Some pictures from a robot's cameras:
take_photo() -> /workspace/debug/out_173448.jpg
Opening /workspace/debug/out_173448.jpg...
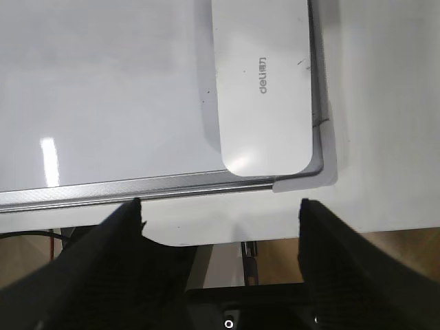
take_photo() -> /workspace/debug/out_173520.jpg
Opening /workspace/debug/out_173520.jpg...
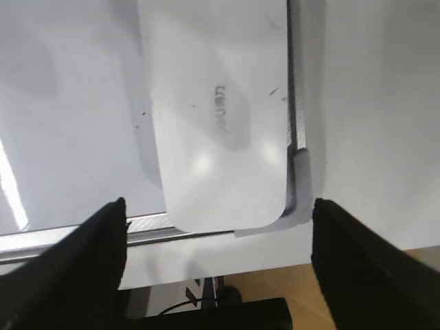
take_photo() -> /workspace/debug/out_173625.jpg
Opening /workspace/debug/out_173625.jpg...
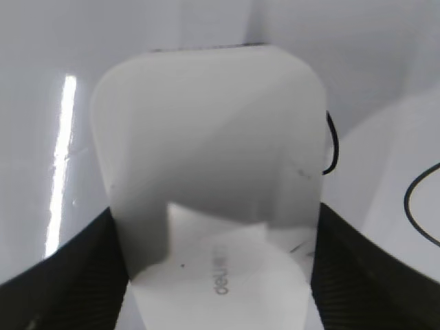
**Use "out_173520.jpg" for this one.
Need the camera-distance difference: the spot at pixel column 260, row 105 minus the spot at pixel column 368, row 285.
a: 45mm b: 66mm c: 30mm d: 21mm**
b

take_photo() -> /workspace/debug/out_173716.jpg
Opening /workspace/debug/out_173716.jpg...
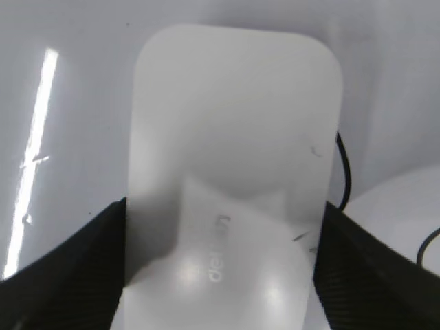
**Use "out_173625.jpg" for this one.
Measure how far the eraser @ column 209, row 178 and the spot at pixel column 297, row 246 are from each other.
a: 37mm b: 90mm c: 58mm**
a

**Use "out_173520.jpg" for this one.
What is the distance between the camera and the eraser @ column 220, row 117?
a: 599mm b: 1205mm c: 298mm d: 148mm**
d

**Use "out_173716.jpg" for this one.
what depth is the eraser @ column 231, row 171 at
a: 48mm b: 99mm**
b

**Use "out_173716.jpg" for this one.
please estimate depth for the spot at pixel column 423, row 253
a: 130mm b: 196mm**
a

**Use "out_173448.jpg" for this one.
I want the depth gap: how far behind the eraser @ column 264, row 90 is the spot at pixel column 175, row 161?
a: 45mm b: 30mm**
a

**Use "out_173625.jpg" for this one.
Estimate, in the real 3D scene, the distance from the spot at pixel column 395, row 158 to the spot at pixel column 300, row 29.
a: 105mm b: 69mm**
b

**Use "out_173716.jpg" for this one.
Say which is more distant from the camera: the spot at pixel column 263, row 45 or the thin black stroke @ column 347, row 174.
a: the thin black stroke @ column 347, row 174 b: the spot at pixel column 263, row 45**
a

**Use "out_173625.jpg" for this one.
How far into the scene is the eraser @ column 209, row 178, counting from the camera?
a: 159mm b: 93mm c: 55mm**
b

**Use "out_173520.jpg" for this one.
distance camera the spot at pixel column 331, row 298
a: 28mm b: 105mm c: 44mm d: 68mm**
b

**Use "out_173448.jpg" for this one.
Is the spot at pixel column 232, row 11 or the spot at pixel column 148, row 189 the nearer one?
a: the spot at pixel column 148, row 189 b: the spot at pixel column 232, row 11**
b

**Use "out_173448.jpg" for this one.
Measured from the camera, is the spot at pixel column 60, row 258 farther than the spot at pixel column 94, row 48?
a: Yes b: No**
b

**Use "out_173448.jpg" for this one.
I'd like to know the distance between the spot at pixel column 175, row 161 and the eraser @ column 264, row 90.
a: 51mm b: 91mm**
b

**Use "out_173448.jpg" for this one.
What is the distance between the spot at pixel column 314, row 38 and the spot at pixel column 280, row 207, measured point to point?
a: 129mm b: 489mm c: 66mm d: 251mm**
a

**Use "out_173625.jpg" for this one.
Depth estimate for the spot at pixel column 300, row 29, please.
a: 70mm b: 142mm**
b

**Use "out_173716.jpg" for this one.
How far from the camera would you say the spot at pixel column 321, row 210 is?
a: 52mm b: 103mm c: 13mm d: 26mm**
b

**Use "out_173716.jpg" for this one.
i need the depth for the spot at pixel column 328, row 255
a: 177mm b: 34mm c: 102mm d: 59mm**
c

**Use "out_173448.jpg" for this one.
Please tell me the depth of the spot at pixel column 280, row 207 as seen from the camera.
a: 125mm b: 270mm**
b

